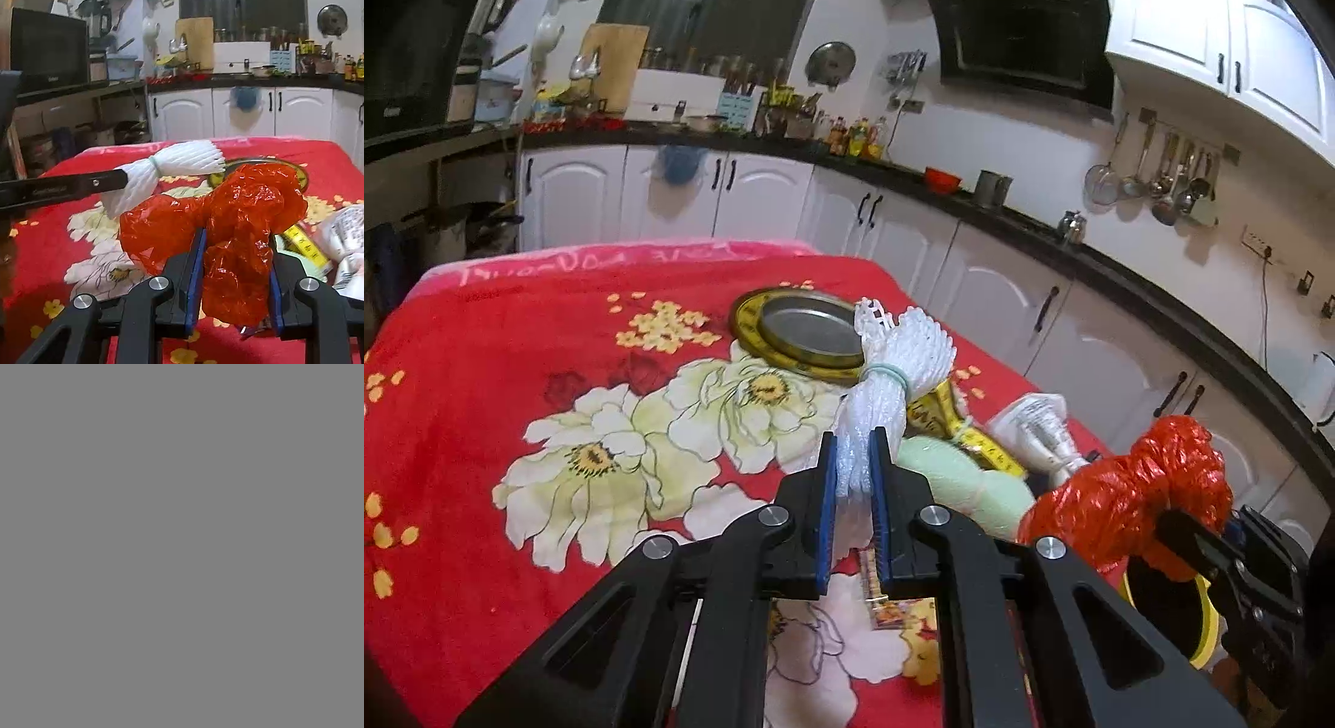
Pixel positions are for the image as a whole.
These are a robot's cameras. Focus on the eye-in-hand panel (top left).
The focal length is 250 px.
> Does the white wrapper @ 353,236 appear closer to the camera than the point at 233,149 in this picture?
Yes
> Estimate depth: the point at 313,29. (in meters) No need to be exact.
1.67 m
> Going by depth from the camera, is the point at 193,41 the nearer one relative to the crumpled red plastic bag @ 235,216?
No
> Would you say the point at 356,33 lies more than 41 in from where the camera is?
Yes
